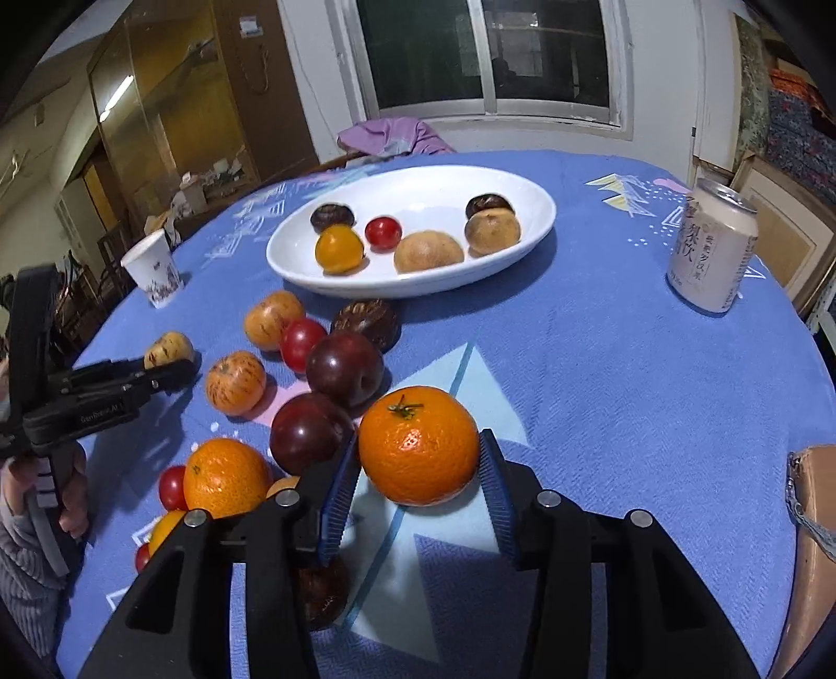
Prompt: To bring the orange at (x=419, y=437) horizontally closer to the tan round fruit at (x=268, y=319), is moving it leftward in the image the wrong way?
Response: no

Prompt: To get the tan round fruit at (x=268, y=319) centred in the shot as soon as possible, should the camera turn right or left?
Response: left

